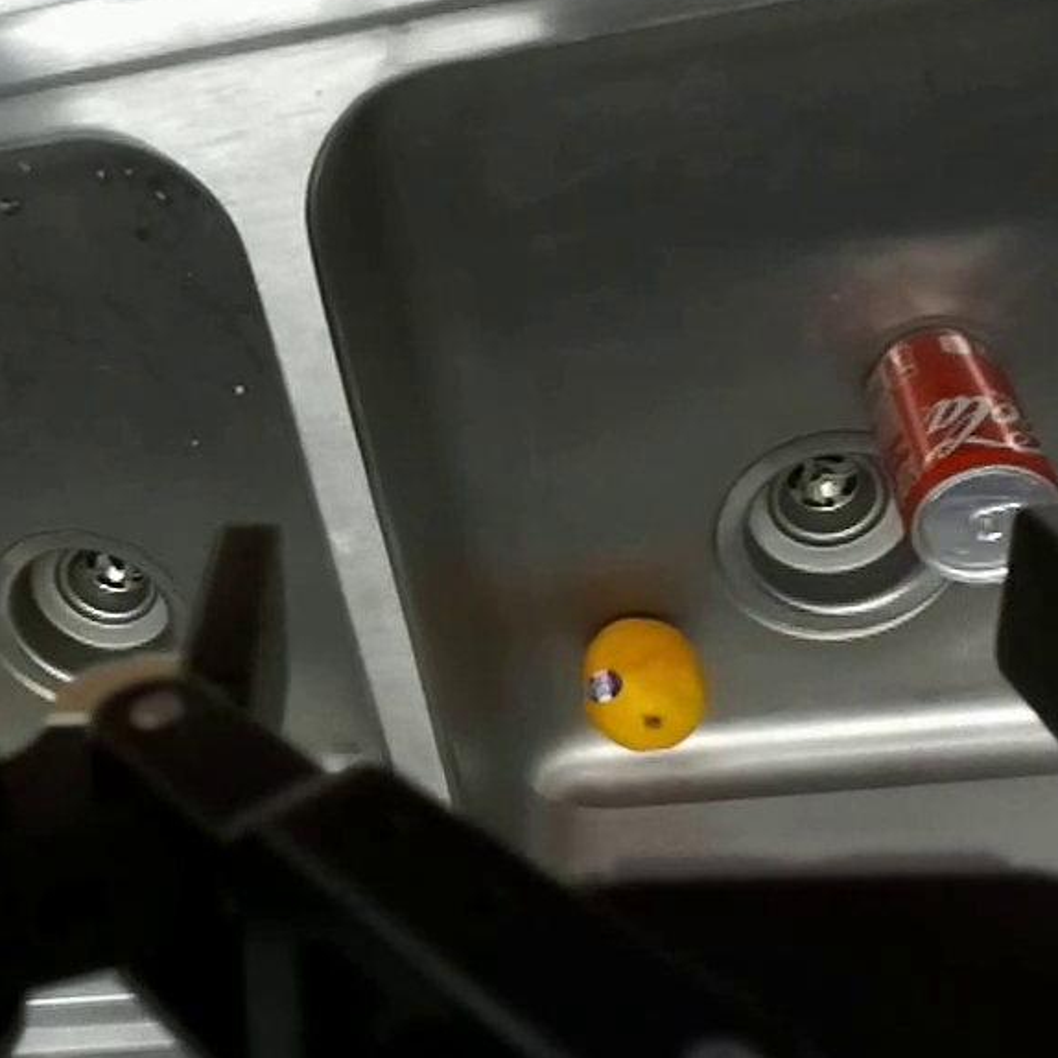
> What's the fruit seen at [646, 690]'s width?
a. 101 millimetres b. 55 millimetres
b.
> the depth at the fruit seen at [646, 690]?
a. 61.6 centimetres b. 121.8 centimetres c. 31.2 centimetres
a.
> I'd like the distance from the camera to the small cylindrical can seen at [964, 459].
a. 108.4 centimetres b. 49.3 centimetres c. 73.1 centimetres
b.
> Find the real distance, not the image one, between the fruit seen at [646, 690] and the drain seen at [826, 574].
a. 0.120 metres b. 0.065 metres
a.
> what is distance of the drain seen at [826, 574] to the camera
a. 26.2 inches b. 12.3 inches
a.
